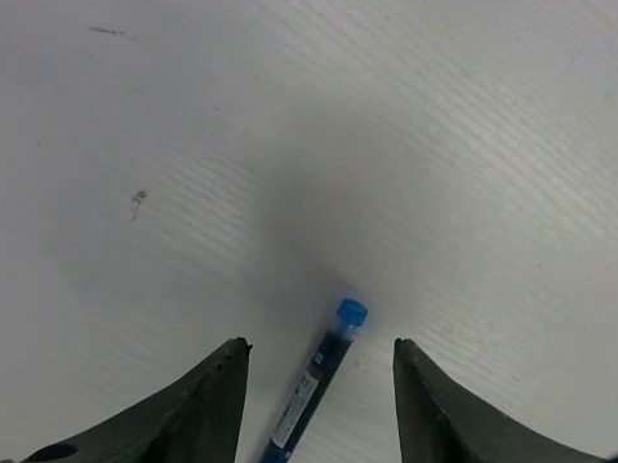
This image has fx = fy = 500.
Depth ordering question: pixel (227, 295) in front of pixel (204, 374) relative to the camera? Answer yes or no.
No
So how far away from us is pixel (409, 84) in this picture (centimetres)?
About 15.0 cm.
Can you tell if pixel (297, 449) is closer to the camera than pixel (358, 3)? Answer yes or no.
No
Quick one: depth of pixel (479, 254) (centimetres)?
Approximately 16.0 cm.
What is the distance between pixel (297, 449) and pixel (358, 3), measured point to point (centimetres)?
That's roughly 15.0 cm.
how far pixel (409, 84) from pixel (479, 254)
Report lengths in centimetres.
My estimate is 5.8 cm.
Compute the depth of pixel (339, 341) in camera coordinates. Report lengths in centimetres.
Roughly 16.4 cm.
